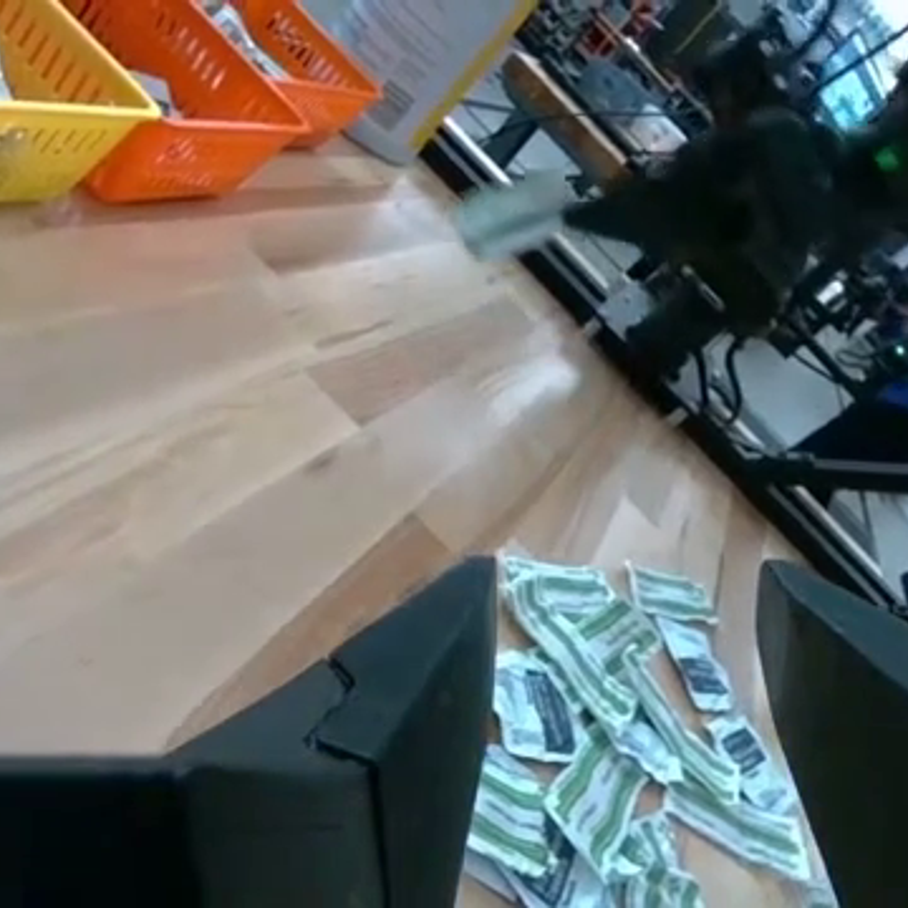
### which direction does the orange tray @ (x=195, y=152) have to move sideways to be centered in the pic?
Right.

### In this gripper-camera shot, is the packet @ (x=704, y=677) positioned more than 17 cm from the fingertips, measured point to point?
Yes.

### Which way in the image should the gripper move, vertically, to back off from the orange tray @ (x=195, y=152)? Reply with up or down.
Down.

